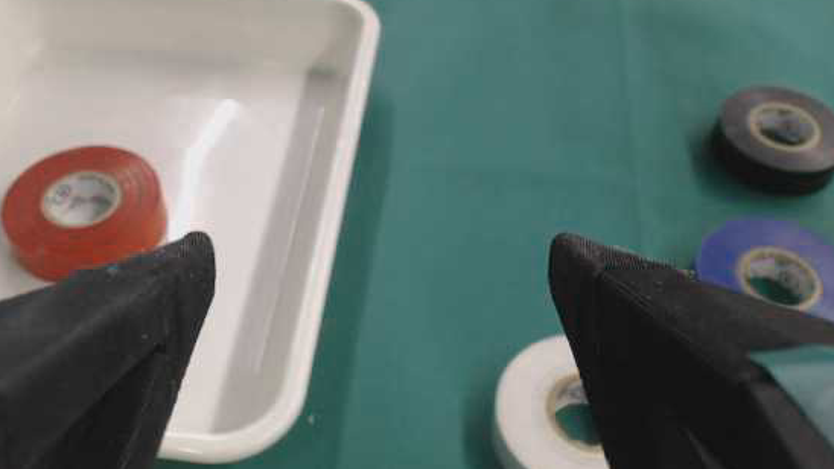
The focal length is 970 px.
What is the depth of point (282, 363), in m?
0.399
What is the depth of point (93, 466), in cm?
13.1
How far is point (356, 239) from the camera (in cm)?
47.2
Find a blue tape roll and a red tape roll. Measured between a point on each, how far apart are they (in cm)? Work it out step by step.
Blue tape roll: at (752, 252), depth ~ 44.7 cm
Red tape roll: at (85, 209), depth ~ 45.4 cm
Gap in the image plane ~ 31.1 cm
Depth gap = 45.4 - 44.7 = 0.7 cm
Straight-line distance = sqrt(gap in the image plane**2 + depth gap**2) = sqrt(31.1**2 + 0.7**2) = 31.1 cm
